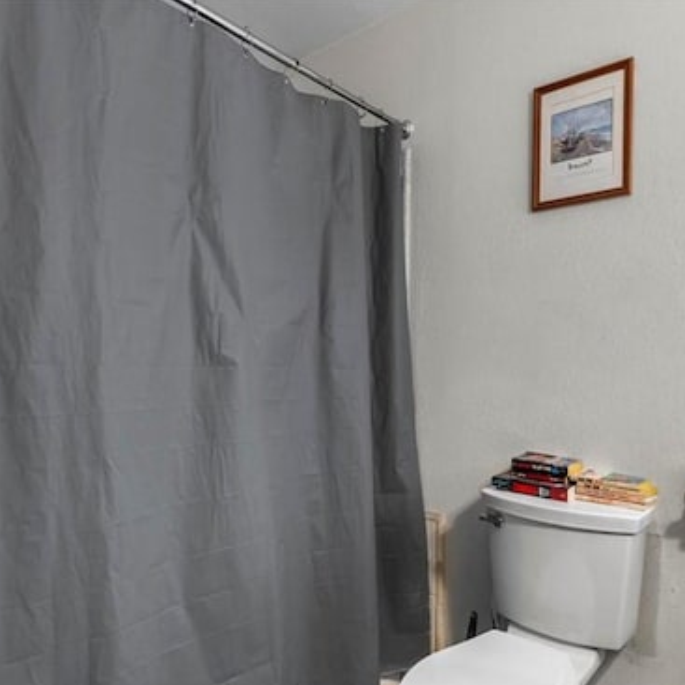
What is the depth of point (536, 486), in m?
1.440
